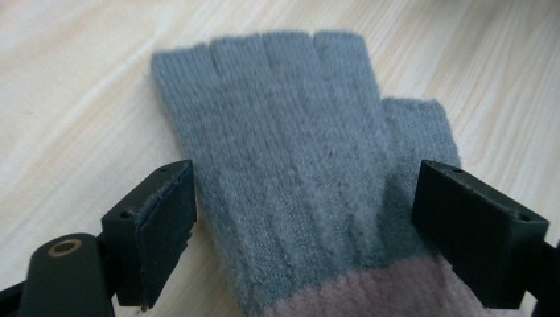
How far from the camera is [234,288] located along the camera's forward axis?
0.083m

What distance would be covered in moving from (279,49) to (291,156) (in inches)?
1.94

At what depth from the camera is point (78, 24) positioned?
131 millimetres

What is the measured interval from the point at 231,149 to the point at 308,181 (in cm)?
2.7

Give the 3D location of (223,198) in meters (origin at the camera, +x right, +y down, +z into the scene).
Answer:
(-0.017, 0.012, 0.089)

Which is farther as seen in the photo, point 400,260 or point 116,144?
point 116,144

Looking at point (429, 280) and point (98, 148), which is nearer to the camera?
point (429, 280)

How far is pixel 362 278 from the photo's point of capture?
0.086 m

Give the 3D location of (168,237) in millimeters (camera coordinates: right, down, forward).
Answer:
(-28, 20, 73)

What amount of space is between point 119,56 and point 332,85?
9.6 centimetres

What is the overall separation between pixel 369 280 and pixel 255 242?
36 mm

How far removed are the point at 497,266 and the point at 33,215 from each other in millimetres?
145

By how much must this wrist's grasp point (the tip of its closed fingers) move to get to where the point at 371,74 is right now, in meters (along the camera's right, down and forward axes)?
(0.029, -0.043, 0.006)

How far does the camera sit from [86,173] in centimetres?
11.1

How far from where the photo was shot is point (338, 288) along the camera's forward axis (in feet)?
0.278

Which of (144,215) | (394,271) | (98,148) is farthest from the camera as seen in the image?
(98,148)

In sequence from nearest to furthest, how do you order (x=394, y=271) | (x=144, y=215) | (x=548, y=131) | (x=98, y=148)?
1. (x=144, y=215)
2. (x=394, y=271)
3. (x=98, y=148)
4. (x=548, y=131)

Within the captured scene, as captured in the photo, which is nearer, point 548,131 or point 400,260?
point 400,260

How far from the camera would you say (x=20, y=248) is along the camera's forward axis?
10.0cm

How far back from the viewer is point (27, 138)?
11.2cm

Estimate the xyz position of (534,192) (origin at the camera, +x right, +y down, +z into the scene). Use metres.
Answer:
(0.122, 0.016, 0.136)

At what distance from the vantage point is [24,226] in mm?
102

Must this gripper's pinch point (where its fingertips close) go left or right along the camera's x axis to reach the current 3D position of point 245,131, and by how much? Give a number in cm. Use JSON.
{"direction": "left", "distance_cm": 2.1}

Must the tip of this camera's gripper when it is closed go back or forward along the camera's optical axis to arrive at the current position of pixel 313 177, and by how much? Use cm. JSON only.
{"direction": "back", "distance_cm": 2.0}

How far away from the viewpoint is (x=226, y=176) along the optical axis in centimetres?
9.1

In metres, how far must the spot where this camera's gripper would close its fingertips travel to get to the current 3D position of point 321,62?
0.047
